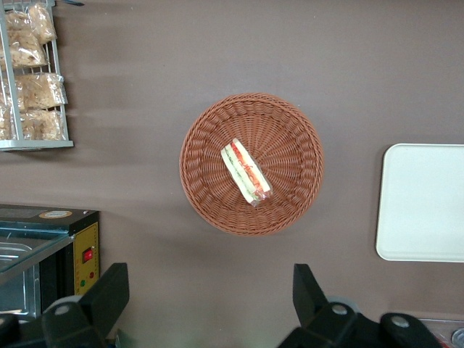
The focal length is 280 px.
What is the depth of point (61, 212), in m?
0.618
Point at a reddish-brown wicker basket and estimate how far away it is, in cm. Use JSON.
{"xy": [272, 130], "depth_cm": 60.2}
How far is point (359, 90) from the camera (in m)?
0.598
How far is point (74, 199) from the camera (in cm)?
65.4
